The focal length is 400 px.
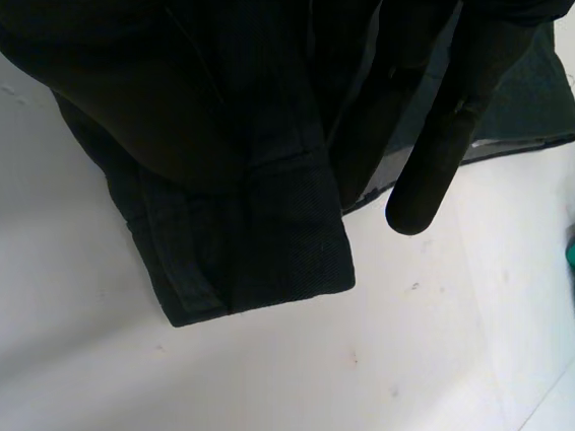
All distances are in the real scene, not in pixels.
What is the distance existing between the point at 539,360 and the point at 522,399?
34 mm

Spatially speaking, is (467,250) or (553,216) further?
(553,216)

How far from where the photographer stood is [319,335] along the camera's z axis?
181 millimetres

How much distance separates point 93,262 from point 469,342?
21.8cm

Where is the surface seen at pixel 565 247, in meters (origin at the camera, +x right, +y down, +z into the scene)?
(0.227, 0.027, 0.325)

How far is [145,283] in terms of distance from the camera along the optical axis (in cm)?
14.1

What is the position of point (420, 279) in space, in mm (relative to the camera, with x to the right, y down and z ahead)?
(73, 36, 221)

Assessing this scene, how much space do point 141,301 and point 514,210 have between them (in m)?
0.258

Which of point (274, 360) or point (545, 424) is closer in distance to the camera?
point (274, 360)

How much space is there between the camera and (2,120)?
0.400ft

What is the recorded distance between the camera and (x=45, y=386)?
0.401ft

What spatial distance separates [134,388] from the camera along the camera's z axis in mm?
136

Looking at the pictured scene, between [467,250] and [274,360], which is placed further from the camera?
[467,250]

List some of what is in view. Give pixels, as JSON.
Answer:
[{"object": "cloth", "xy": [260, 244]}]

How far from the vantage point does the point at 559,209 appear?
32.2 centimetres

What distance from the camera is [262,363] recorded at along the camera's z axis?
164 millimetres

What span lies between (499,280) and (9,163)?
0.276 m

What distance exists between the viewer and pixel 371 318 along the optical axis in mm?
199
